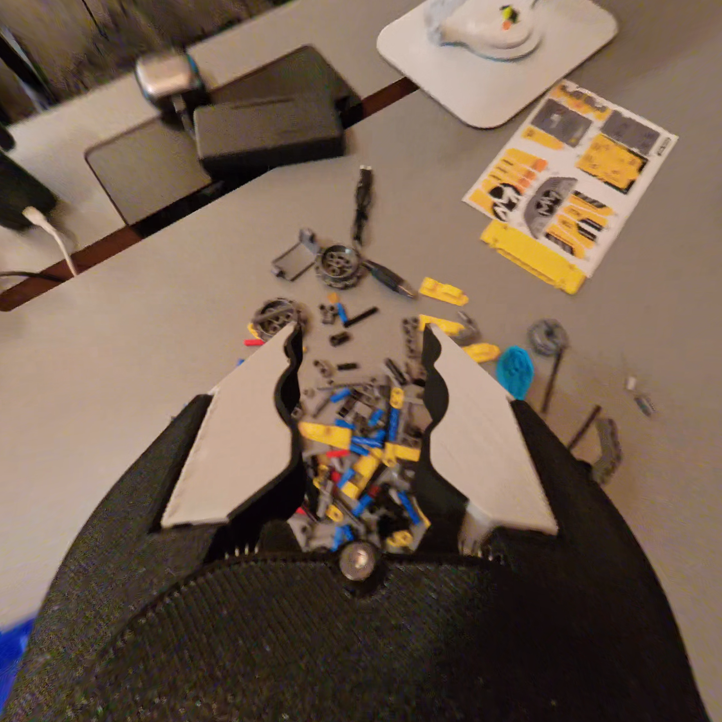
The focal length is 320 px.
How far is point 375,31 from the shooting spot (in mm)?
338

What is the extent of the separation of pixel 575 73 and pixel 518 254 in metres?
0.23

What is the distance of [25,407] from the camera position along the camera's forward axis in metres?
0.24

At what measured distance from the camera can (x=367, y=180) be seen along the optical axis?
285 millimetres

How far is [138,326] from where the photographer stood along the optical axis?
25.5 cm

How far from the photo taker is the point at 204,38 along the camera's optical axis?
1331mm

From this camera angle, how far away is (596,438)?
238 mm

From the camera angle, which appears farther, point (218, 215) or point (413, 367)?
point (218, 215)

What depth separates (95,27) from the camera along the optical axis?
1.34 metres

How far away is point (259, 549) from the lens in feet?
0.21

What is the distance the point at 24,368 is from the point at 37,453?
0.223 ft

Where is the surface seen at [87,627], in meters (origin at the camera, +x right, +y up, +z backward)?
(-0.041, -0.040, -0.048)

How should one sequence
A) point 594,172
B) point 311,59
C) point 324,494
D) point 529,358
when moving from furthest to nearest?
point 311,59
point 594,172
point 529,358
point 324,494

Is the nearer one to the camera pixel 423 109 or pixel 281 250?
pixel 281 250

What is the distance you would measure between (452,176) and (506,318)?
145mm

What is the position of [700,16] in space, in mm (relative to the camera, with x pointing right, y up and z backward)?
(376, 382, -346)

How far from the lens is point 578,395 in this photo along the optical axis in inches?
9.69

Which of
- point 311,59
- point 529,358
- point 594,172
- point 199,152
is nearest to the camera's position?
point 529,358

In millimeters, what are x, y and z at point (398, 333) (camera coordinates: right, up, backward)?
(31, 22, -257)

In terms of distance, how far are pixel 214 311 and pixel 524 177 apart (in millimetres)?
305

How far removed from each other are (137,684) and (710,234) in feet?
1.47

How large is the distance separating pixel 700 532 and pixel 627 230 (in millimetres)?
247
